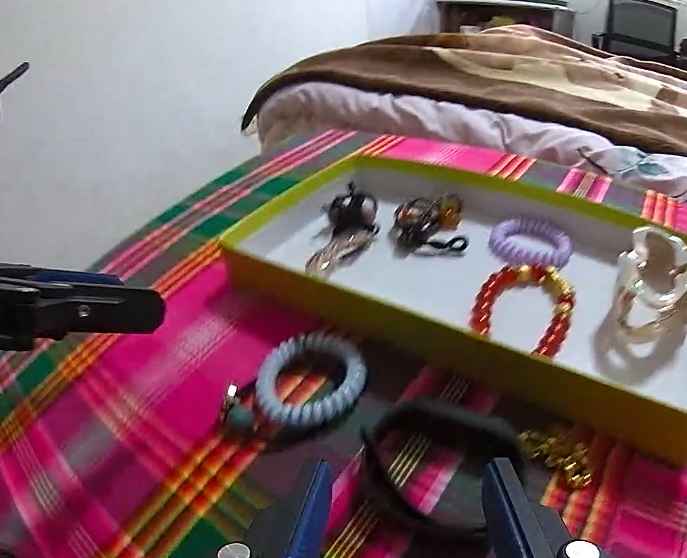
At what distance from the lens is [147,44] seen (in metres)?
1.18

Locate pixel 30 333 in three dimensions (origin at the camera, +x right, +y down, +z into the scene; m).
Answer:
(-0.105, 0.012, 0.116)

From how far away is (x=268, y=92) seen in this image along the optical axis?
91.6cm

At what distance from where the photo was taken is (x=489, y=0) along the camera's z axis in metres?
2.06

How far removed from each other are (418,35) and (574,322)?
109.1cm

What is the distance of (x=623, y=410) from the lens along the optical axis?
0.450ft

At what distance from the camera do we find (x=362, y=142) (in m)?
0.47

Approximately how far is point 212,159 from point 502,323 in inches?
60.28

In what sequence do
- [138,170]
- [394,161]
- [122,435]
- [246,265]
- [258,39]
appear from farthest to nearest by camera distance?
[258,39], [138,170], [394,161], [246,265], [122,435]

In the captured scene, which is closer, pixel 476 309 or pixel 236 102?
pixel 476 309

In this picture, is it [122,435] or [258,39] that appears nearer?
[122,435]

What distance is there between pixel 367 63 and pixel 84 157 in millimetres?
901

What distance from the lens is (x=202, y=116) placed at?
145.5 centimetres

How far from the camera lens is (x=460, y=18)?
2330 mm

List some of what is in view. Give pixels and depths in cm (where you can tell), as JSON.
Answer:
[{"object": "purple spiral tie", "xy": [531, 239]}, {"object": "brown blanket", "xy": [619, 93], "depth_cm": 82.6}, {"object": "red bead bracelet", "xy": [524, 308]}, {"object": "yellow-green tray", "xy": [464, 347], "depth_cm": 17.5}, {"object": "black band", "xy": [443, 467]}, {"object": "pale blue spiral tie", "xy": [312, 386]}]

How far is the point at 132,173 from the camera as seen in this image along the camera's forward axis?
131.4cm

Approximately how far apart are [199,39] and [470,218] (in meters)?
1.45

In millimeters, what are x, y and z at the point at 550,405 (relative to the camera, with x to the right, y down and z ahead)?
(87, 51, 163)
